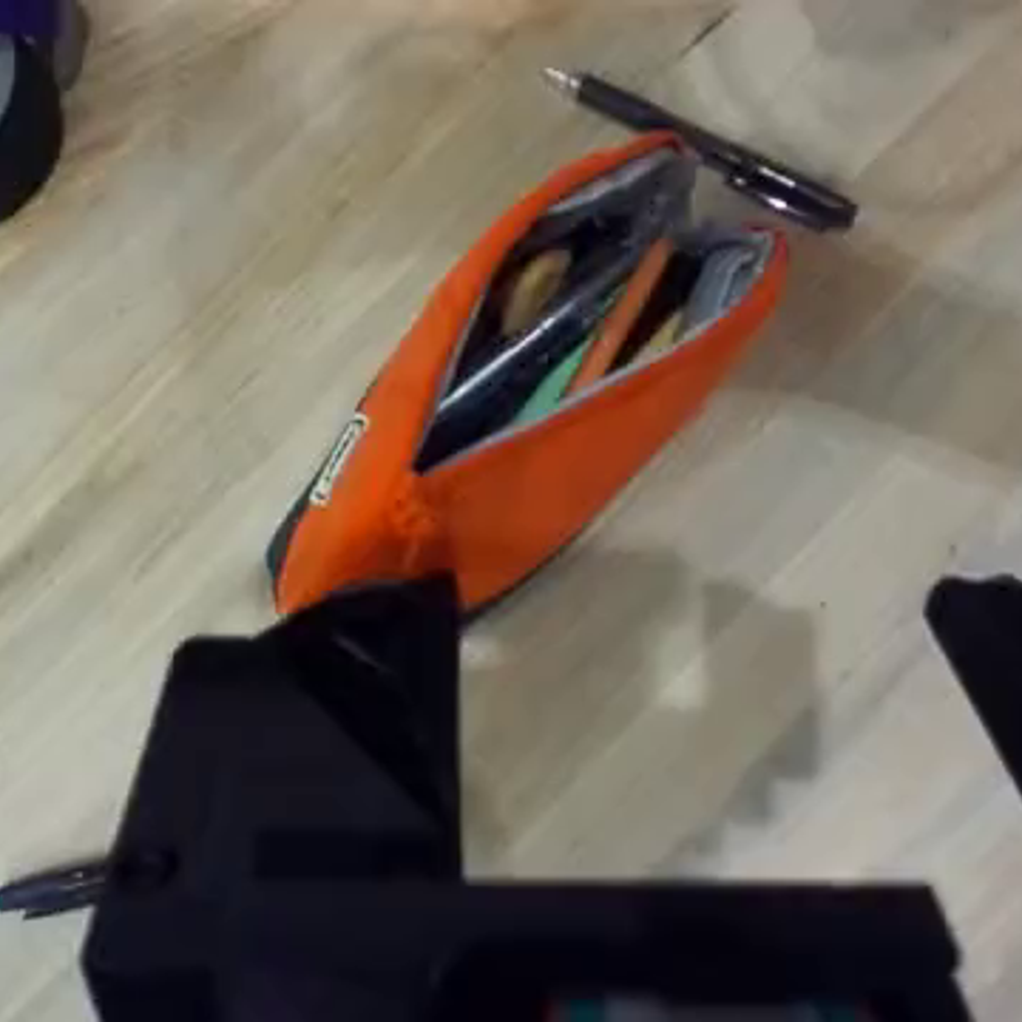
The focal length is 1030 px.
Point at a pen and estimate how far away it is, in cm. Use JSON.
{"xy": [782, 185], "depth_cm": 43.4}
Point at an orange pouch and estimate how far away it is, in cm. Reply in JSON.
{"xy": [472, 515], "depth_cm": 34.5}
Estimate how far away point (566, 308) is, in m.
0.399
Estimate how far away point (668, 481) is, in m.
0.425
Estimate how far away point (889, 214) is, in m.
0.437
